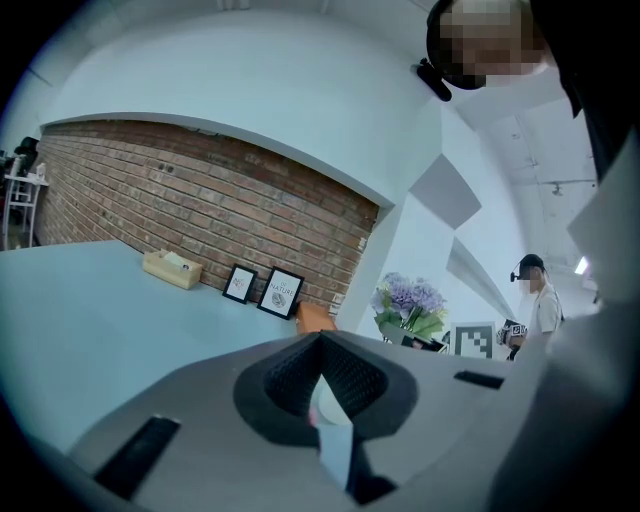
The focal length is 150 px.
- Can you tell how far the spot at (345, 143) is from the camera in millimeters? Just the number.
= 557
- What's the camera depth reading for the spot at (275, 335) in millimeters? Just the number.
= 495
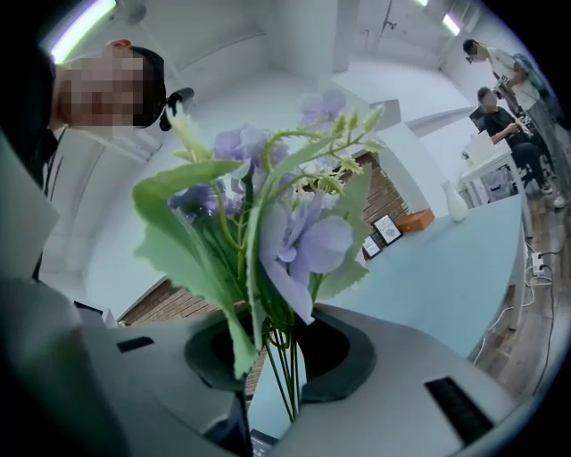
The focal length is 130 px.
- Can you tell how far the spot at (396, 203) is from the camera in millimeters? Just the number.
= 867
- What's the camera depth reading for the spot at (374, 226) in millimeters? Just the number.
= 856
